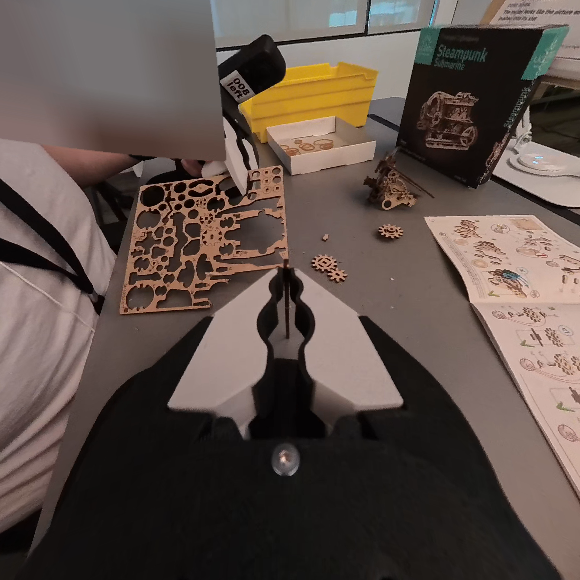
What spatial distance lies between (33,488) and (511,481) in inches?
15.24

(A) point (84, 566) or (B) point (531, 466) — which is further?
(B) point (531, 466)

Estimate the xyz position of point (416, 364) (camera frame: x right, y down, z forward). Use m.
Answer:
(0.039, 0.023, 0.076)

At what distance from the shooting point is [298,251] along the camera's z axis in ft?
1.010

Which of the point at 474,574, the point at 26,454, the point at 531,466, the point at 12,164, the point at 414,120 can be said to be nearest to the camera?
the point at 474,574

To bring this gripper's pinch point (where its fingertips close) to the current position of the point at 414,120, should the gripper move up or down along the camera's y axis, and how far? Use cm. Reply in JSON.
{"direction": "up", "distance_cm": 29.1}

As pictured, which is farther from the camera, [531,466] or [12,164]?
[12,164]

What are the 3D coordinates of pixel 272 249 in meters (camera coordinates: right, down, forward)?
(-0.019, -0.042, 0.255)

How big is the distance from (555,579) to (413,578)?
0.025 m

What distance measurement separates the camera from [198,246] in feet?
1.061

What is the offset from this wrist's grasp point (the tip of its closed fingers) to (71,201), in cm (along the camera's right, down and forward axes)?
(-24.7, -8.8, 12.4)

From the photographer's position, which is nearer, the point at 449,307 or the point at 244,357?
the point at 244,357

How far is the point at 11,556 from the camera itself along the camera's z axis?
0.224 metres

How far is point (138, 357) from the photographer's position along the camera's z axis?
0.222 m

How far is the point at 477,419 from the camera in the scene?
174 mm

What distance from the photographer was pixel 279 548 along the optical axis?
0.039 metres

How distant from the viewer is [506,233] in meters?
0.303

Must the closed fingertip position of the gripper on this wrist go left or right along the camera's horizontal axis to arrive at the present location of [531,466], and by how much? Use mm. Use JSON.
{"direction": "right", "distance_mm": 155}

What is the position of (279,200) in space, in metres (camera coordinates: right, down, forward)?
(-0.011, -0.100, 0.271)

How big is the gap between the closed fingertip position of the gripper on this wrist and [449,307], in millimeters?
181

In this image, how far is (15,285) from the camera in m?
0.193

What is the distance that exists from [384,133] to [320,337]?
0.645 metres

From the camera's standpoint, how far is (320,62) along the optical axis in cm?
241.3

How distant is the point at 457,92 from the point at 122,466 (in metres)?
0.522

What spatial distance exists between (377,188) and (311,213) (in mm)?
99

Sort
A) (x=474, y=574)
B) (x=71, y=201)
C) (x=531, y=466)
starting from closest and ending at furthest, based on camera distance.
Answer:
1. (x=474, y=574)
2. (x=531, y=466)
3. (x=71, y=201)

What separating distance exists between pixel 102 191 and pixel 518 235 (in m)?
1.380
